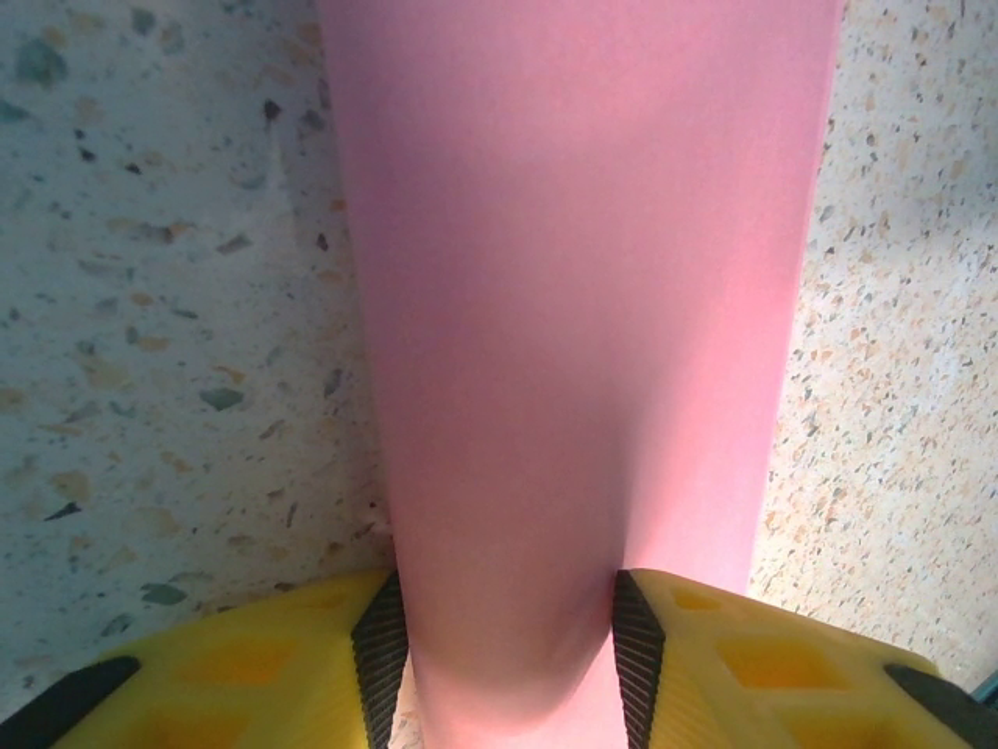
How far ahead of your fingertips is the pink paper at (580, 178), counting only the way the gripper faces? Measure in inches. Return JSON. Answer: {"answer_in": 0.4}
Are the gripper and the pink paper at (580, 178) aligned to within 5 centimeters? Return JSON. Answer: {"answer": false}
